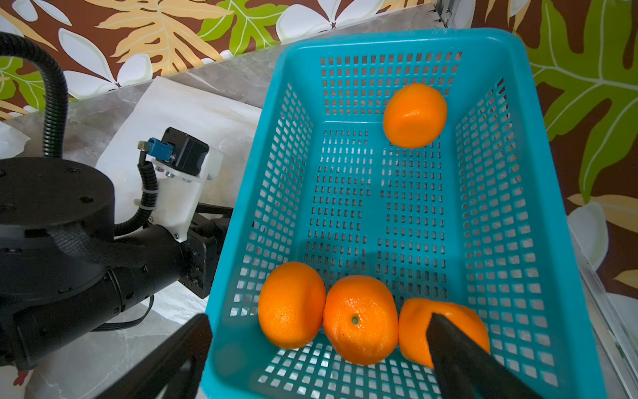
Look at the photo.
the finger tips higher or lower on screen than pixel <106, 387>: higher
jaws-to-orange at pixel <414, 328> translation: right 8.0cm, down 8.7cm and forward 6.1cm
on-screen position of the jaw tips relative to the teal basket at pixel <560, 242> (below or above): below
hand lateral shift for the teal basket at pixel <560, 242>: right 16.9cm
